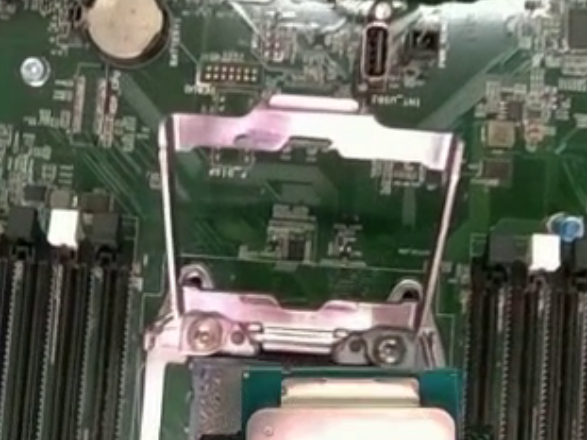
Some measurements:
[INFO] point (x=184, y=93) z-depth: 19.7 centimetres
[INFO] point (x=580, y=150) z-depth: 19.5 centimetres
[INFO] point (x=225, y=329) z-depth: 19.0 centimetres
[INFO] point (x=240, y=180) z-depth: 19.6 centimetres
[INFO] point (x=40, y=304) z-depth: 19.4 centimetres
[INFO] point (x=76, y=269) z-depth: 19.2 centimetres
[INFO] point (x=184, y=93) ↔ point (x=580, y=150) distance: 10.6 centimetres
